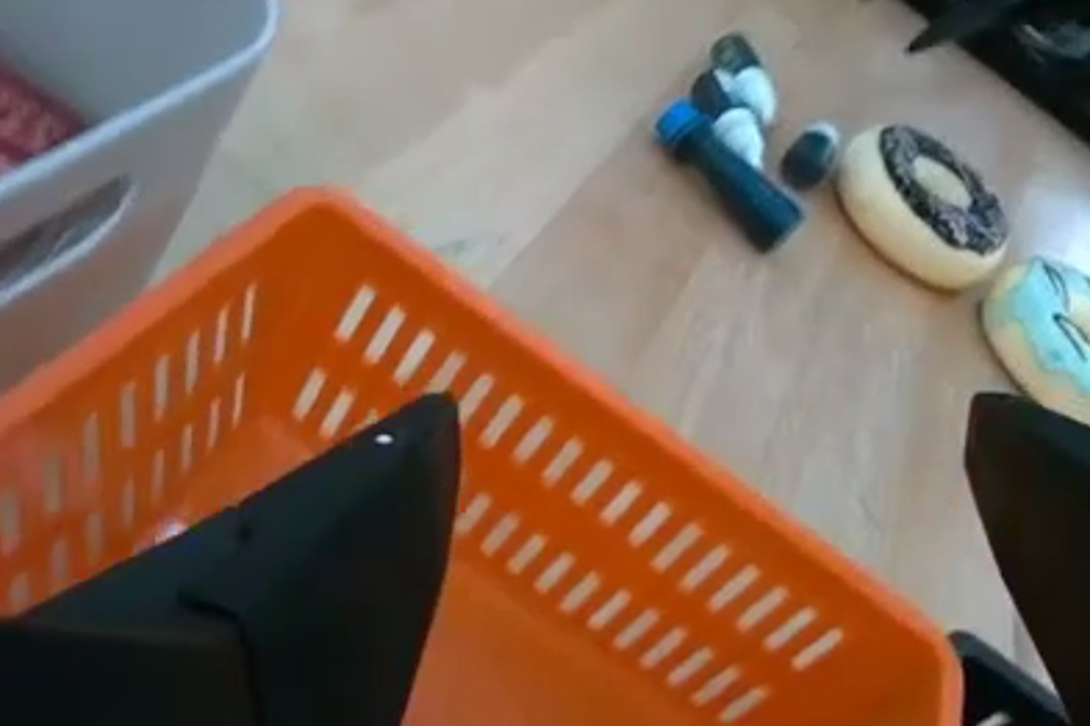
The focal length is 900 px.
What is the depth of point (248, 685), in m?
0.060
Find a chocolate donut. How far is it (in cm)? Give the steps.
Position in the image: (919, 203)
Edge pixels: (853, 139), (986, 272)
Span in pixels = √((986 - 853)² + (272 - 139)²) = 188 px
Real span ≈ 7.8 cm
Depth = focal length · real span / span in pixels = 900 · 7.8 / 188 = 37.3 cm
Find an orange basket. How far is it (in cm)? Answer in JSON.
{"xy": [661, 627], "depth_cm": 18.8}
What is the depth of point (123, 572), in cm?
6.4
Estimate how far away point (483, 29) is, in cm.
33.6
